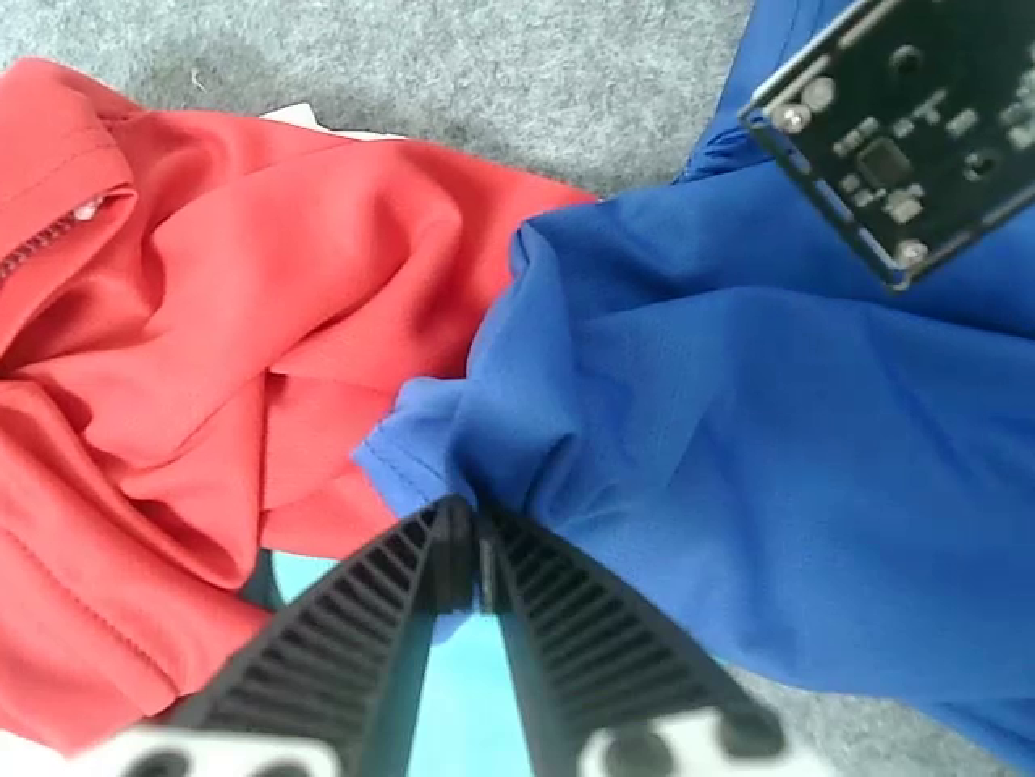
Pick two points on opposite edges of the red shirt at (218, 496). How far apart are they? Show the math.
Actual size ≈ 14.4 cm
Opposite edges: (174, 702), (298, 128)
Size in pixels = √((298 - 174)² + (702 - 128)²) = 587 px
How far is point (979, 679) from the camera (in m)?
0.157
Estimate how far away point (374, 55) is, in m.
0.234
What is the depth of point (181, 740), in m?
0.072
